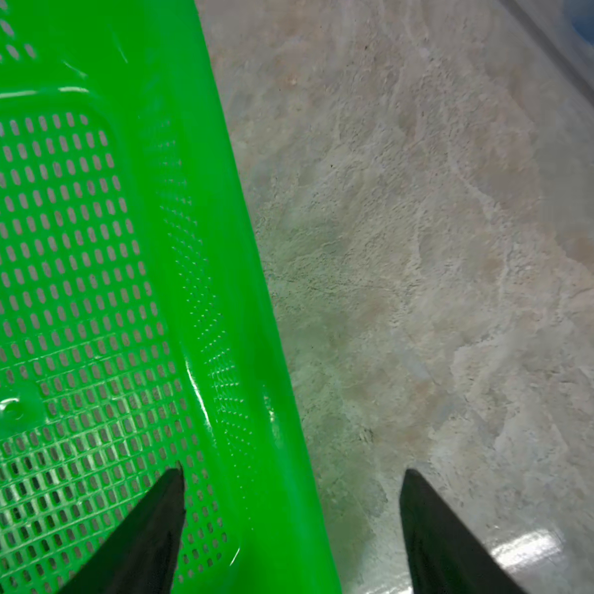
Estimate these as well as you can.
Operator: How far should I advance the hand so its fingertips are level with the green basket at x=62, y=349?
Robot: 9.4 cm.
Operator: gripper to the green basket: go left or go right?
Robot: Left.
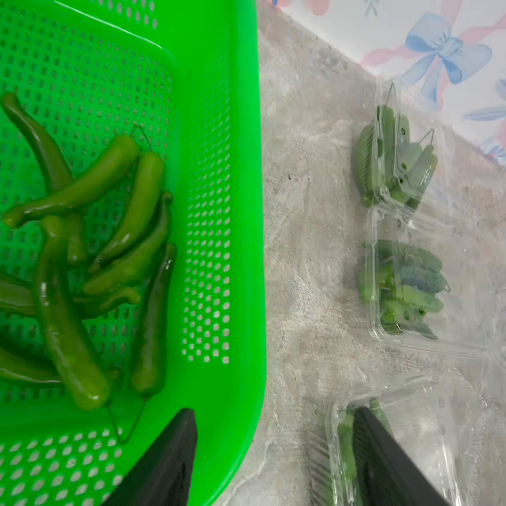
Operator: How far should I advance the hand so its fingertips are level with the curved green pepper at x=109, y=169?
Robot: 13.6 cm.
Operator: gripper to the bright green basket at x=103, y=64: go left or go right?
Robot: Left.
